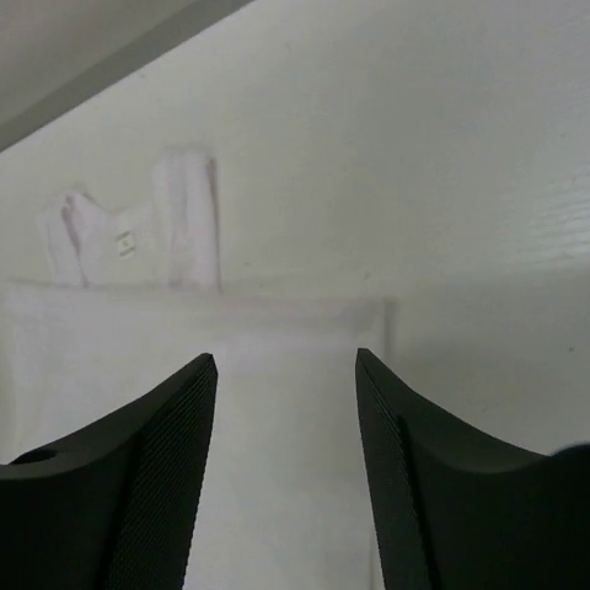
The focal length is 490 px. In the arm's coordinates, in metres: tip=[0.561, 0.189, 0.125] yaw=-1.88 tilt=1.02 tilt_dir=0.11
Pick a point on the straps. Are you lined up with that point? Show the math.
Straps: at (182, 209)
Going straight down, the gripper lands at: (402, 341)
Error right in the picture ≈ -0.140 m
Error up in the picture ≈ 0.080 m
Picture right, in the arm's axes = (cos(yaw), sin(yaw)) = (cos(-1.88), sin(-1.88)) = (-0.304, -0.953)
Picture up, in the arm's axes = (-sin(yaw), cos(yaw)) = (0.953, -0.304)
Move = error right · picture right + error up · picture up = -0.140 · (-0.304, -0.953) + 0.080 · (0.953, -0.304) = (0.119, 0.109) m
New position = tip + move = (0.561, 0.189) + (0.119, 0.109) = (0.680, 0.298) m
Distance to move = √(0.119² + 0.109²) = 0.161 m
Lined up (within 0.02 m)? 0.161 ≥ 0.02, so no
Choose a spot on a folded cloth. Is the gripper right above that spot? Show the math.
Folded cloth: at (150, 332)
Going straight down, the gripper lands at: (402, 341)
Error right in the picture ≈ -0.175 m
Error up in the picture ≈ 0.003 m
Picture right, in the arm's axes = (cos(yaw), sin(yaw)) = (cos(-1.88), sin(-1.88)) = (-0.304, -0.953)
Picture up, in the arm's axes = (-sin(yaw), cos(yaw)) = (0.953, -0.304)
Move = error right · picture right + error up · picture up = -0.175 · (-0.304, -0.953) + 0.003 · (0.953, -0.304) = (0.056, 0.166) m
New position = tip + move = (0.561, 0.189) + (0.056, 0.166) = (0.617, 0.355) m
Distance to move = √(0.056² + 0.166²) = 0.175 m
Lined up (within 0.02 m)? 0.175 ≥ 0.02, so no
